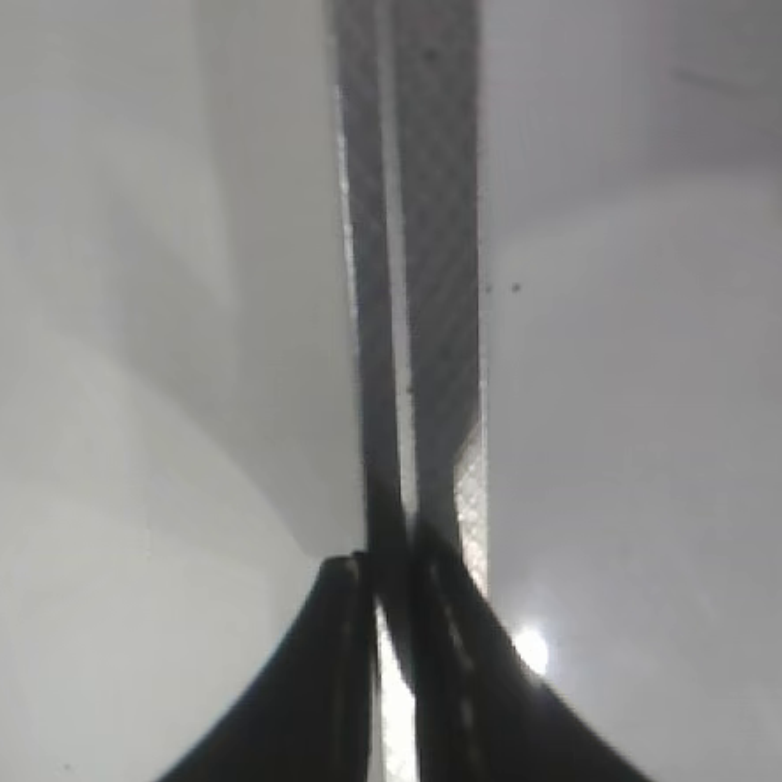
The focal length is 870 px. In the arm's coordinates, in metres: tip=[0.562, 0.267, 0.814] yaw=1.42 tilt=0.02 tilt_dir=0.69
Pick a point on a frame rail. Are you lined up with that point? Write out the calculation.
Frame rail: pixel (421, 267)
Spot straight below the gripper: (395, 611)
Error right in the image ~ 0.002 m
Error up in the image ~ 0.052 m
Image right, in the arm's axes = (cos(yaw), sin(yaw)) = (cos(1.42), sin(1.42)) = (0.150, 0.989)
Image up, in the arm's axes = (-sin(yaw), cos(yaw)) = (-0.989, 0.150)
Move = error right * image right + error up * image up = 0.002 * (0.150, 0.989) + 0.052 * (-0.989, 0.150) = (-0.051, 0.010) m
Target = tip + move = (0.562, 0.267) + (-0.051, 0.010) = (0.511, 0.277) m
Length of the move = sqrt((-0.051)**2 + 0.010**2) = 0.052 m
Lined up (within 0.02 m)? 0.052 >= 0.02, so no
